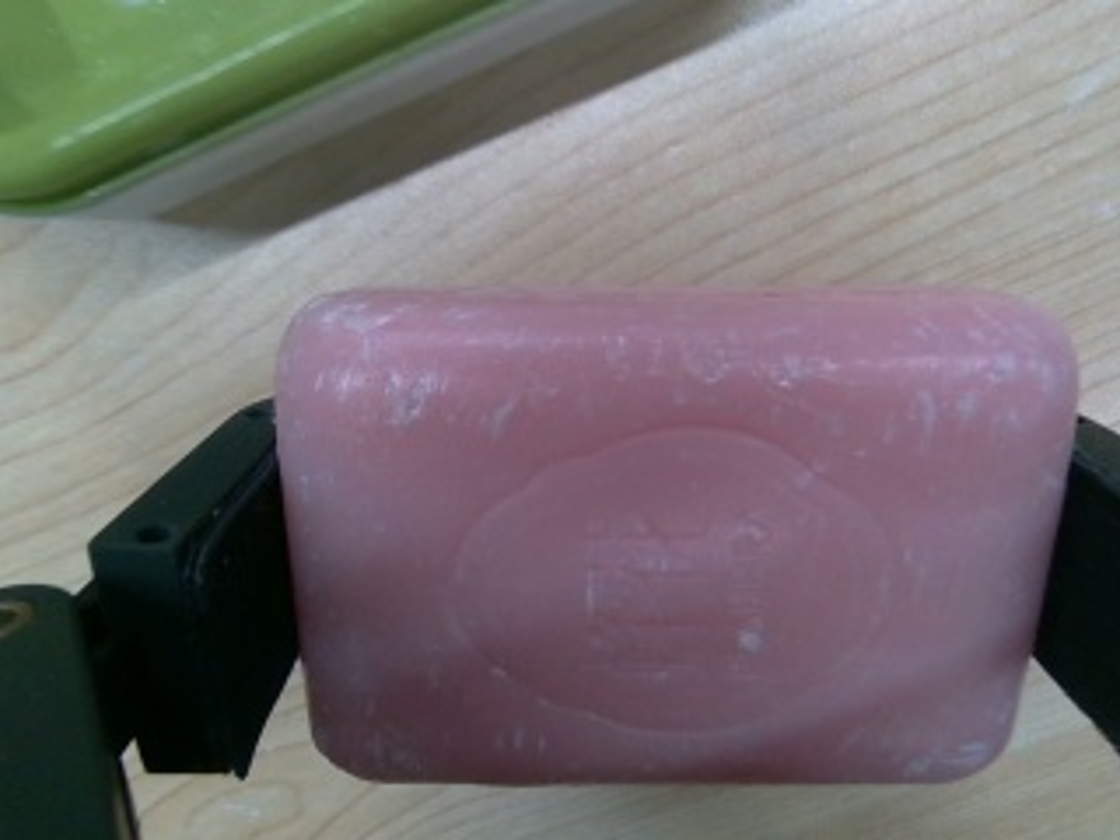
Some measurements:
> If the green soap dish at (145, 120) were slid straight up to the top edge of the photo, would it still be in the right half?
No.
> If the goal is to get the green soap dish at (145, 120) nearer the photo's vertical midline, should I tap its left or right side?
Left.
